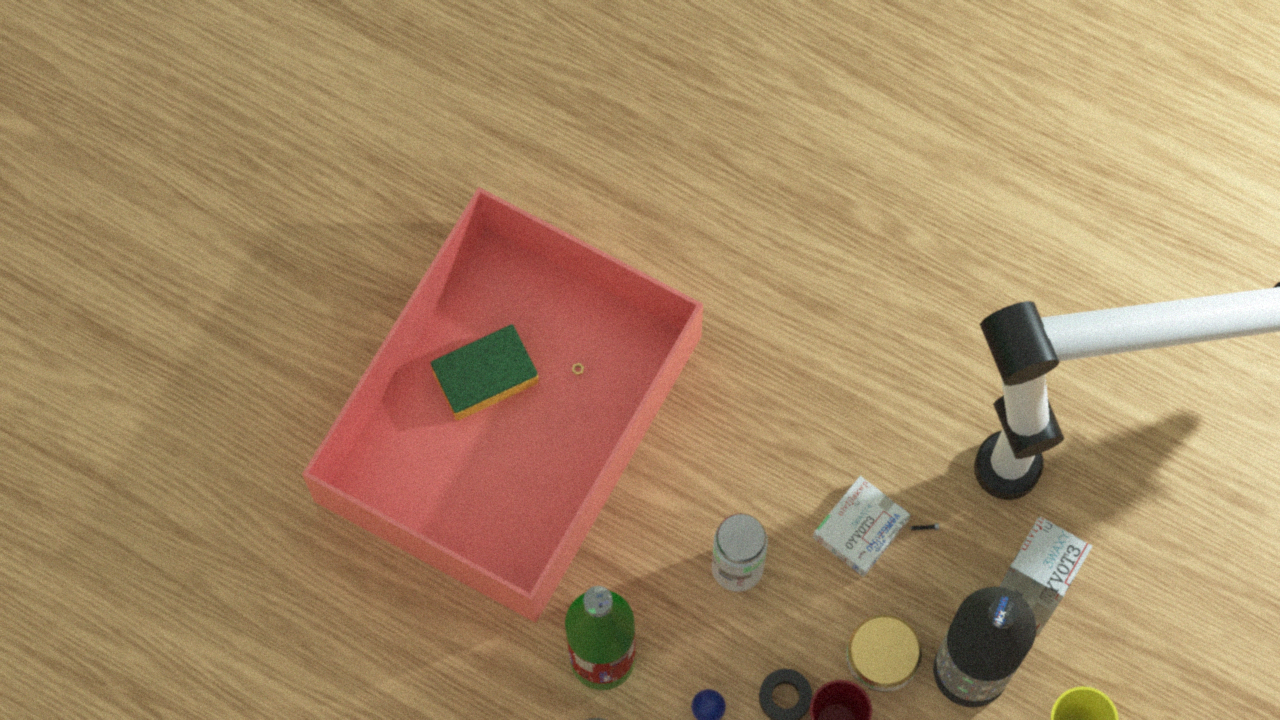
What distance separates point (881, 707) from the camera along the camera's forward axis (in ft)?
10.307

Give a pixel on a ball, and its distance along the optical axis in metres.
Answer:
[708,705], 3.103 metres

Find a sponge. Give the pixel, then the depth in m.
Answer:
(484,372), 3.226 m

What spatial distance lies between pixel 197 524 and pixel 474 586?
0.337 m

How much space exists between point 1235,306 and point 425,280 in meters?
0.940

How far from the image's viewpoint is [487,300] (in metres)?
3.292

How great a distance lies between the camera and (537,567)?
319.0cm

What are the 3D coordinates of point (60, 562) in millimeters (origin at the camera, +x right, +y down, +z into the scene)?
(-677, 237, 3197)

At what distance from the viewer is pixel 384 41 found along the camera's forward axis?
3.399 m

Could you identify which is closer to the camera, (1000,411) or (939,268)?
(1000,411)

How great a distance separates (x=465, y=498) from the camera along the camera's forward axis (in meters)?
3.216

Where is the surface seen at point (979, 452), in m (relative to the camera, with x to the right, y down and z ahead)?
(0.397, 0.108, 3.200)

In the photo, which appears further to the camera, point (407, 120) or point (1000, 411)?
point (407, 120)

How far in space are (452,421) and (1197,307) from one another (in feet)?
3.039

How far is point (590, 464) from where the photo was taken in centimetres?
322.8

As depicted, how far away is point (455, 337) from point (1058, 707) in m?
0.832

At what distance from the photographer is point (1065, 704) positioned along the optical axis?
308.8 centimetres

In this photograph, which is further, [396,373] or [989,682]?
[396,373]

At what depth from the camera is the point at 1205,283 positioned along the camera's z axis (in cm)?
329.8
